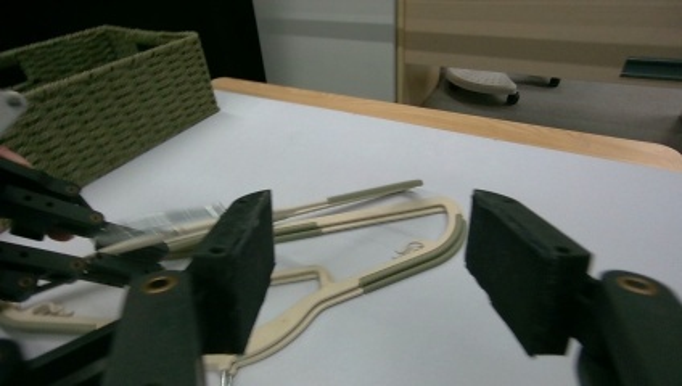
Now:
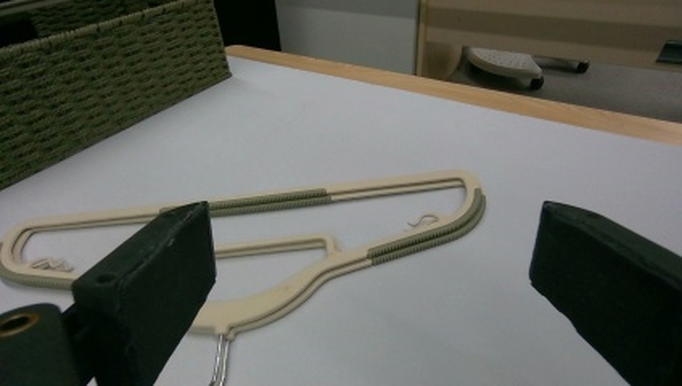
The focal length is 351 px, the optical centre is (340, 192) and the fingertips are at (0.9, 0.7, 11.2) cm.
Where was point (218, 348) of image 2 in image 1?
[222, 383]
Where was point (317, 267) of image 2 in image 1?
[312, 299]
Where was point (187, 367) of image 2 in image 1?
out of view
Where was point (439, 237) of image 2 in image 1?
[425, 262]
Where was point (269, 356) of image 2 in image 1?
out of view
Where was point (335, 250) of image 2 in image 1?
[328, 280]
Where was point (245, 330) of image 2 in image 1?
[246, 364]
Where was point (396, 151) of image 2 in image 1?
[381, 181]
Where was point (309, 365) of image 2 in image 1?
out of view
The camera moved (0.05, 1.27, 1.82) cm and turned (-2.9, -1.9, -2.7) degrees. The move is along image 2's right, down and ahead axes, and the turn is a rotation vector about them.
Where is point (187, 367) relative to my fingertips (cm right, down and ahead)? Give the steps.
Match in image 1: out of view, so can't triangulate
Depth ≈ 20.9 cm
Right of the camera = (x - centre x) · depth / focal length = (187 - 340) · 20.9 / 351 = -9.1 cm
Down from the camera = (y - centre y) · depth / focal length = (367 - 192) · 20.9 / 351 = 10.4 cm
From the fingertips = (right, down, depth) - fingertips = (-9.1, 10.4, 20.9) - (0.9, 0.7, 11.2) = (-10.0, 9.7, 9.7) cm
If I closed now, would that point be between the fingertips? no
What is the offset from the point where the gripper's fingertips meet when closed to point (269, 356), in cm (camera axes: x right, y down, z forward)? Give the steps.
Match in image 1: out of view, so can't triangulate
Depth ≈ 21.1 cm
Right of the camera = (x - centre x) · depth / focal length = (269 - 340) · 21.1 / 351 = -4.3 cm
Down from the camera = (y - centre y) · depth / focal length = (356 - 192) · 21.1 / 351 = 9.9 cm
From the fingertips = (right, down, depth) - fingertips = (-4.3, 9.9, 21.1) - (0.9, 0.7, 11.2) = (-5.2, 9.2, 9.9) cm
If I closed now, would that point be between the fingertips? no
